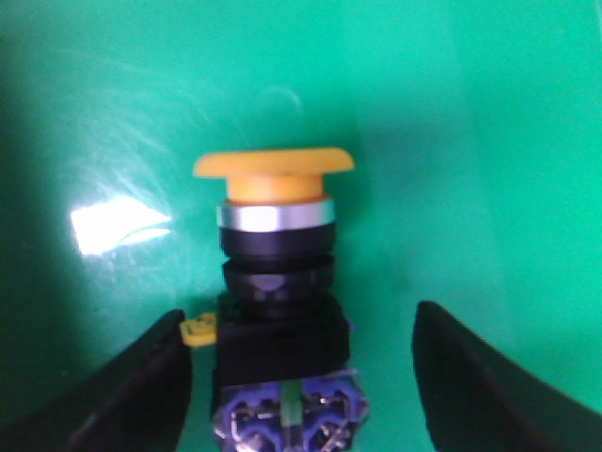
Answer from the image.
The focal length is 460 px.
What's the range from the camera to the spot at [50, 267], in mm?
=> 124
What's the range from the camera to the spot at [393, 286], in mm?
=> 145
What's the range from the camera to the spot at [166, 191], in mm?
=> 129
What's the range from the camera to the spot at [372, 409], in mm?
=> 146
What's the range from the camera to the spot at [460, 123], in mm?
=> 146
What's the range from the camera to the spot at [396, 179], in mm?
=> 143
